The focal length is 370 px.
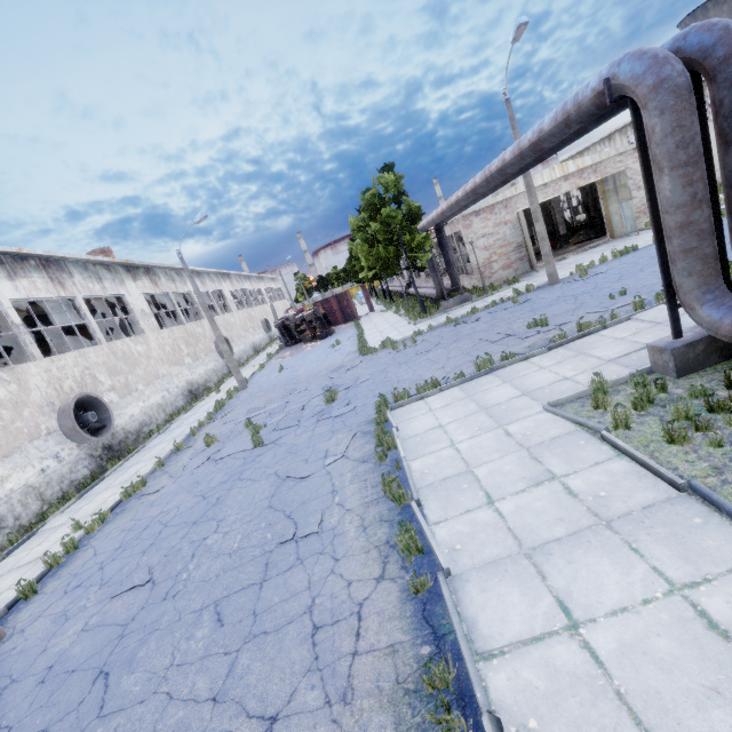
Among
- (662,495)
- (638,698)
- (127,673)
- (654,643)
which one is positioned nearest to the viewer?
(638,698)

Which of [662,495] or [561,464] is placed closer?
[662,495]

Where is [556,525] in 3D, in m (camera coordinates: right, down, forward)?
(2.38, 2.00, 4.58)

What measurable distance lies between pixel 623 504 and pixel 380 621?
3.26 metres

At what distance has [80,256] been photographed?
751 inches

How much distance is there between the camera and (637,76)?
529cm

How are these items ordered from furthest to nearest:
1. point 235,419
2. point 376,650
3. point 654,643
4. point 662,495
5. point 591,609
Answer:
point 235,419
point 662,495
point 376,650
point 591,609
point 654,643

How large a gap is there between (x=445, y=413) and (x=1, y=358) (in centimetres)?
3764

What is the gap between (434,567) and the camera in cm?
467

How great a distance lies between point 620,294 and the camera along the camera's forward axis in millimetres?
12289

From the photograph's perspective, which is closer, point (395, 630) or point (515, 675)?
point (515, 675)

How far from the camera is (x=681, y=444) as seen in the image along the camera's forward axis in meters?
5.04

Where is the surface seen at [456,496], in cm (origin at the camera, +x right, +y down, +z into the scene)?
(144, 207, 579)

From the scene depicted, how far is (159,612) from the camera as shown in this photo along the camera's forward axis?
19.2 feet

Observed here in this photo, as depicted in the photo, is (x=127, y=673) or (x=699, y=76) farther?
(x=699, y=76)

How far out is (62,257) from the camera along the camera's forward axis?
18031 millimetres

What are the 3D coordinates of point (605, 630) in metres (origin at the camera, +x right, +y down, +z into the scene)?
(2.16, 2.39, 3.31)

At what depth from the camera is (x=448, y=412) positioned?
8.82 m

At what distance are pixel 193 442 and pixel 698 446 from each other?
15.6m

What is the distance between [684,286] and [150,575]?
34.8 ft

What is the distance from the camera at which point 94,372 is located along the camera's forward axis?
693 inches

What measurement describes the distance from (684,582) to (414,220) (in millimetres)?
21428

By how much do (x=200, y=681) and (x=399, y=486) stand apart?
3.56 m
